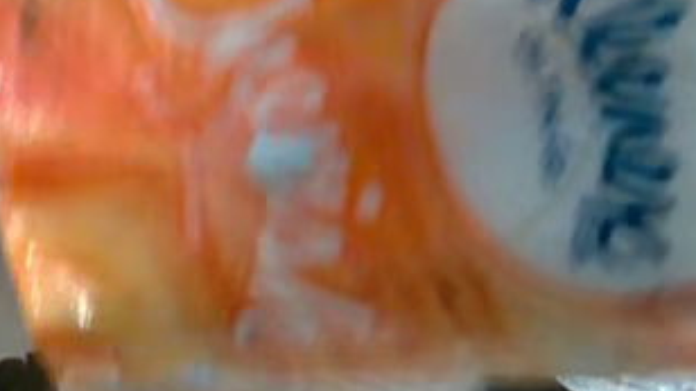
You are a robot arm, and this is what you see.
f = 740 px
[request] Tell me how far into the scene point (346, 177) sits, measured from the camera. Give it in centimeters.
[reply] around 7.6 centimeters
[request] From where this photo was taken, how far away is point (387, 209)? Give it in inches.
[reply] around 3.0 inches
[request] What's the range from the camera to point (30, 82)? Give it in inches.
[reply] around 3.0 inches
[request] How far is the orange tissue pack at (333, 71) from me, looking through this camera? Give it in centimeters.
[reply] around 7.3 centimeters
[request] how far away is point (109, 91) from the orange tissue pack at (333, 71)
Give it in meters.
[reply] around 0.024 meters
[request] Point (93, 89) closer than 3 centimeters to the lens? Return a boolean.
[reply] false
